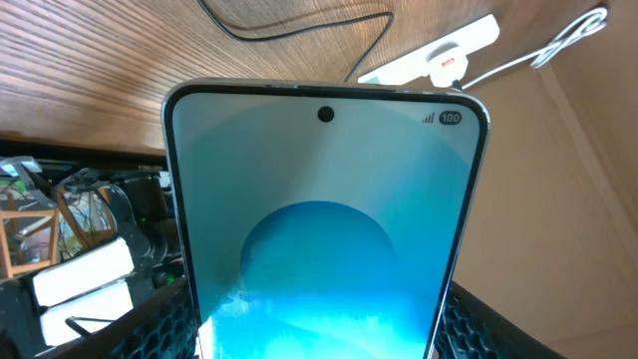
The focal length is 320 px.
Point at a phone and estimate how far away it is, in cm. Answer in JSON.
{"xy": [324, 173], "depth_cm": 7.2}
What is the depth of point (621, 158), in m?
0.654
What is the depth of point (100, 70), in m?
0.270
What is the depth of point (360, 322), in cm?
8.9
